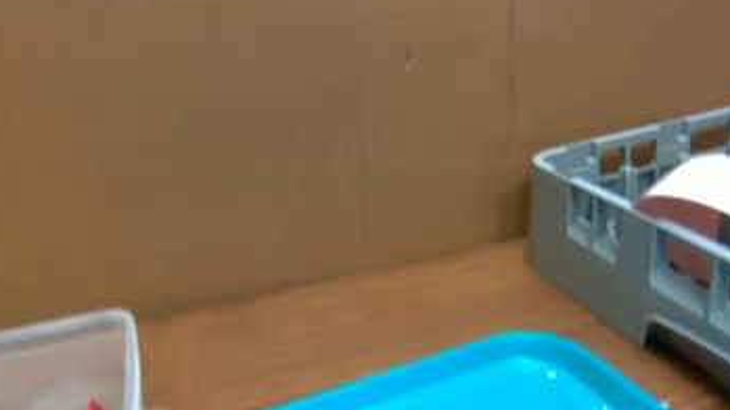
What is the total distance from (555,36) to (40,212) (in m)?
0.49

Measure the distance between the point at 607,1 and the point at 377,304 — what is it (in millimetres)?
342

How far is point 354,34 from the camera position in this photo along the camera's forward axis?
23.24 inches

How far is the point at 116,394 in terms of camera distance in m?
0.46

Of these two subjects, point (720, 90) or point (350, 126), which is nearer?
point (350, 126)

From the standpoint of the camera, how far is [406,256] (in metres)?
0.69

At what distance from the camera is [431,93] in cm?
63.3

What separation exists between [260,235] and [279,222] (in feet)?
0.07

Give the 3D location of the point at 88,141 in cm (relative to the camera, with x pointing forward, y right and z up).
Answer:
(55.4, -23.6, 5.5)

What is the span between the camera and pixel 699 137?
70.6 cm

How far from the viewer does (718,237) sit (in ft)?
1.56

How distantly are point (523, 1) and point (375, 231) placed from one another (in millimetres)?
245

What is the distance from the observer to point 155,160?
578mm

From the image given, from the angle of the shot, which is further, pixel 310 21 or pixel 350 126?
pixel 350 126

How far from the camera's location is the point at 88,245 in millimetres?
589

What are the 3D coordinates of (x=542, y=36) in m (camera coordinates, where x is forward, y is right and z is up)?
(0.646, 0.156, 0.151)

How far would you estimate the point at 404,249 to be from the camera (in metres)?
0.69

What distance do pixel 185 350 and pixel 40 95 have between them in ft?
0.82

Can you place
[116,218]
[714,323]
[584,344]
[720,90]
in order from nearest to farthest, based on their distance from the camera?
[714,323], [584,344], [116,218], [720,90]

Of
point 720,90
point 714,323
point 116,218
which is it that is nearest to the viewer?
point 714,323

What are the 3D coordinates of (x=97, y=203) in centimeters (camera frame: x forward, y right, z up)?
(57.7, -23.8, 0.1)

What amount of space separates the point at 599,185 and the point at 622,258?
0.15m

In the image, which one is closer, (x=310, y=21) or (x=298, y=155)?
(x=310, y=21)
